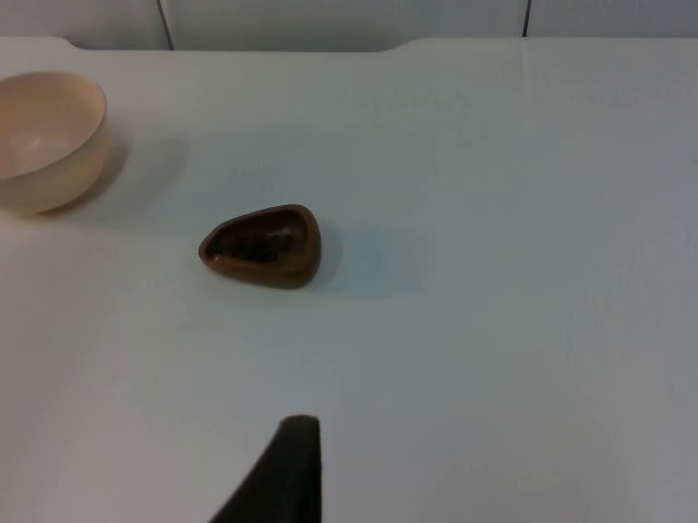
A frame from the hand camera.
Give me the range from the camera to the cup at [263, 246]. In mm, please. Format: JSON
Answer:
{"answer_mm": 513}
Give me the range from the camera to the bowl at [49, 141]. In mm, please. Format: JSON
Answer:
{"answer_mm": 629}
Give me the range from the camera to the surface at [196, 73]. In mm, please. Format: JSON
Answer:
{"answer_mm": 714}
Give me the range from the camera to the surface at [694, 388]. In mm, please. Format: JSON
Answer:
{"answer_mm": 434}
Give me the range from the camera to the surface at [695, 416]. In mm, please. Format: JSON
Answer:
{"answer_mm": 421}
Give me the range from the camera to the surface at [241, 241]. In mm, please. Format: JSON
Answer:
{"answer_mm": 514}
